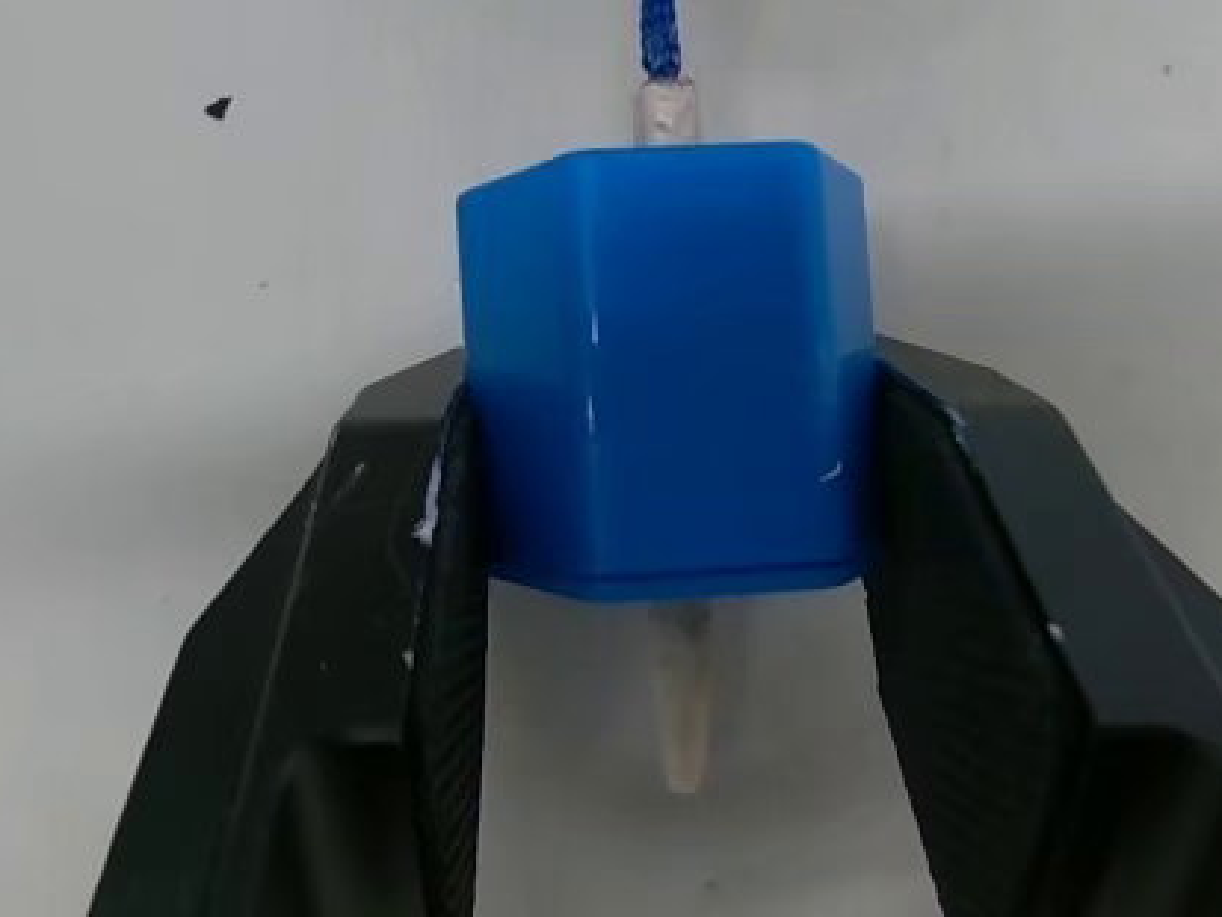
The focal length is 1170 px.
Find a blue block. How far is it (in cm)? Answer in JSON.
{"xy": [667, 368], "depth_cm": 8.0}
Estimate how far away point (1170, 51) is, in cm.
11.0
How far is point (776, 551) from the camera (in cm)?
7.9
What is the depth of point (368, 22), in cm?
11.3
